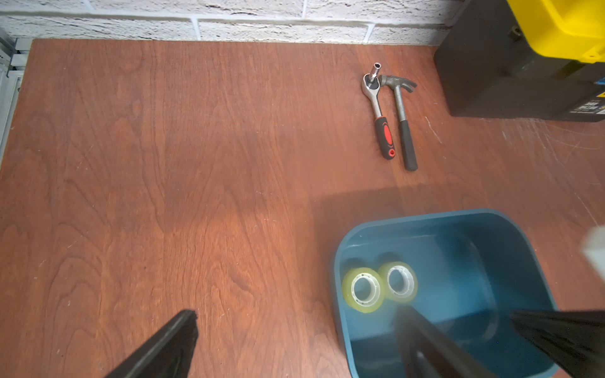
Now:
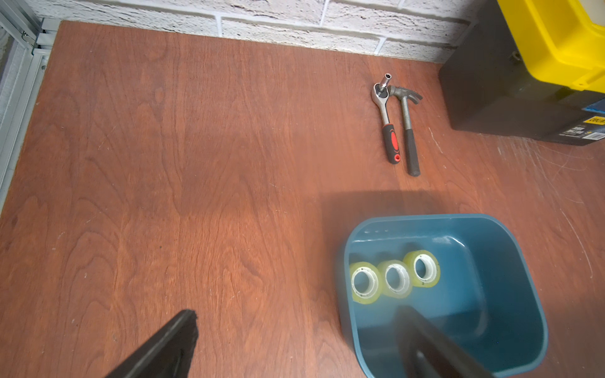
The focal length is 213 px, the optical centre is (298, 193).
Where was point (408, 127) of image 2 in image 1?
[403, 118]
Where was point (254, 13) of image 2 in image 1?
[231, 12]
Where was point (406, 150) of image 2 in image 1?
[401, 143]
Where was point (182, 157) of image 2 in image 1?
[163, 171]
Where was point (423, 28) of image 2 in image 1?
[414, 10]
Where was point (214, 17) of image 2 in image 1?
[189, 20]
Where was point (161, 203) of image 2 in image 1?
[143, 222]
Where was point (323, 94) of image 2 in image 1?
[310, 90]
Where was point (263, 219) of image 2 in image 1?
[251, 229]
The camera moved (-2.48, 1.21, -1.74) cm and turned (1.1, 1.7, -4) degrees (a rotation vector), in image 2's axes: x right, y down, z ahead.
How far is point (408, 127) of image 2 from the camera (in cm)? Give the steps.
In image 1: (403, 118)
Lens distortion: small
Without the rotation = (403, 118) rotated by (-1.1, -1.7, 4) degrees = (399, 131)
Parallax in x = 399 - 408 = -9 px, too small to triangulate
Depth ~ 37.8 cm
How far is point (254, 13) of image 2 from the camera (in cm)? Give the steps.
In image 1: (231, 12)
Lens distortion: small, but non-square pixels can throw off triangulation
Depth ~ 37.0 cm
